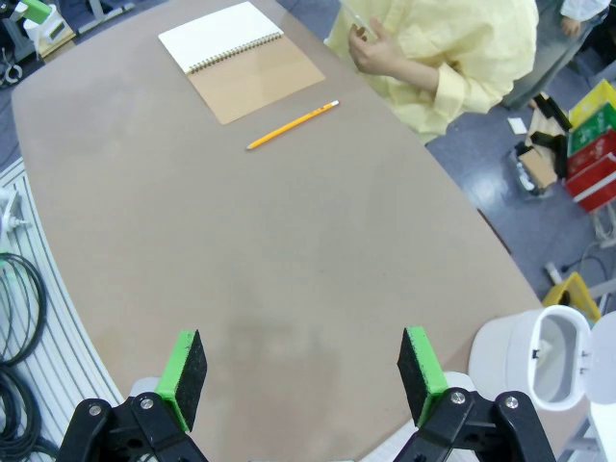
**What's the distance to the point at <46, 440> from the camera position? [cm] Roughly is fine.**
The camera is 44 cm from the point at <46, 440>.

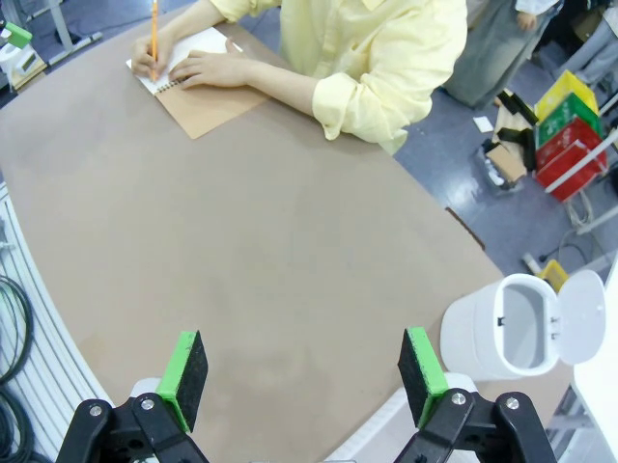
**What's the distance to the point at <601, 135> from the camera position? [cm] Roughly is fine.**
The camera is 165 cm from the point at <601, 135>.

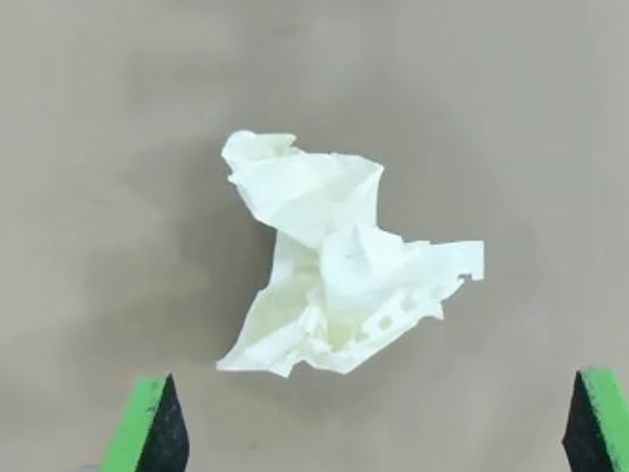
**What's the distance to the point at <563, 332> from the camera position? [cm] Roughly is fine.**
The camera is 25 cm from the point at <563, 332>.

